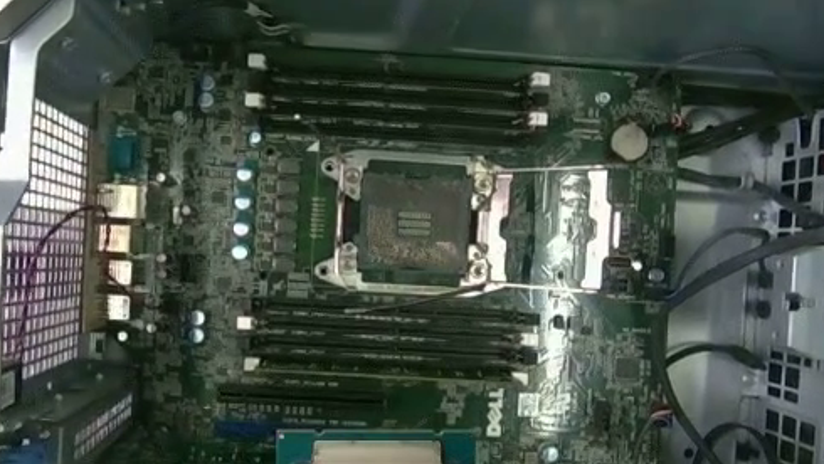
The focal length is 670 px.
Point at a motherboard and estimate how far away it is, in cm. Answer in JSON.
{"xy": [347, 239], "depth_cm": 36.0}
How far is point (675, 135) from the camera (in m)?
0.365
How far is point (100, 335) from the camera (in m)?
0.334
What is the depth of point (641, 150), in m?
0.359
